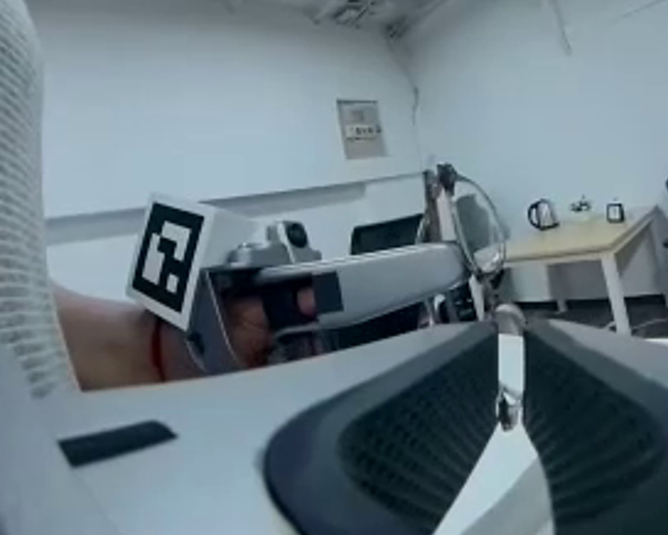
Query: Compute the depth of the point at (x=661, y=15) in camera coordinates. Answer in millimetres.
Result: 1353 millimetres.
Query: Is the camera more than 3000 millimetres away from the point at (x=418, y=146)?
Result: Yes.
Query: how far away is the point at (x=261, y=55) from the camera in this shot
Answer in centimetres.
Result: 292.5 centimetres.
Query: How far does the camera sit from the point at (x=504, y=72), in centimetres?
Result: 257.9 centimetres.
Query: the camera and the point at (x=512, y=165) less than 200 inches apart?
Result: Yes.
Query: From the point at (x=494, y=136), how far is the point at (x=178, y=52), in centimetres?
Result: 264.2 centimetres.
